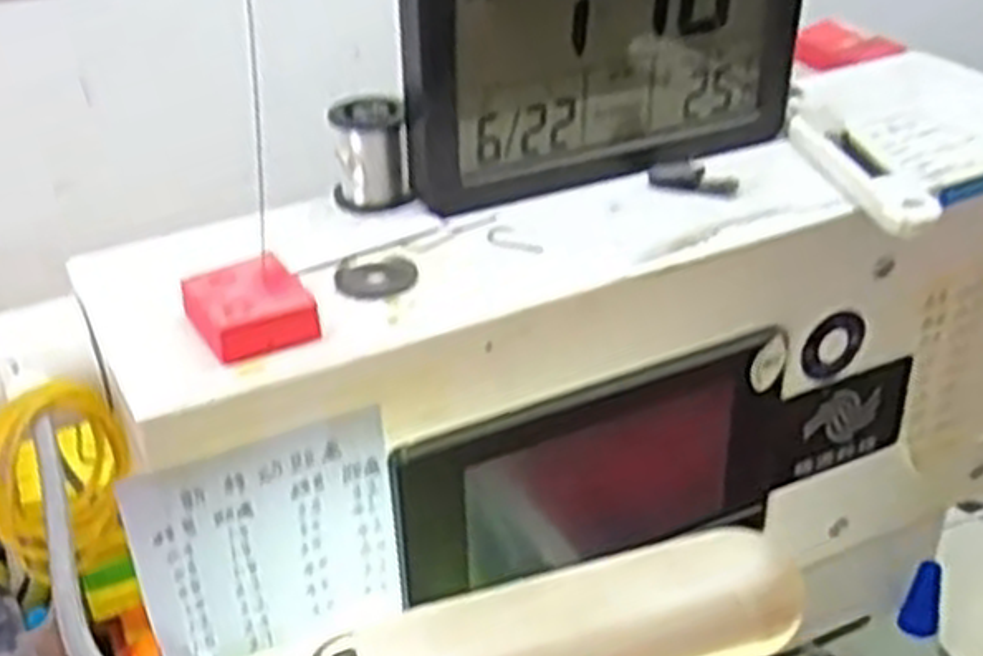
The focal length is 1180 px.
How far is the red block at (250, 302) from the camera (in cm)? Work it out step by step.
Edges: (194, 330), (311, 294)
Physical span ≈ 3.4 cm
Apparent span = √((311 − 194)² + (330 − 294)²) = 122 px
Depth = focal length × physical span / apparent span = 1180 × 3.4 / 122 = 32.9 cm
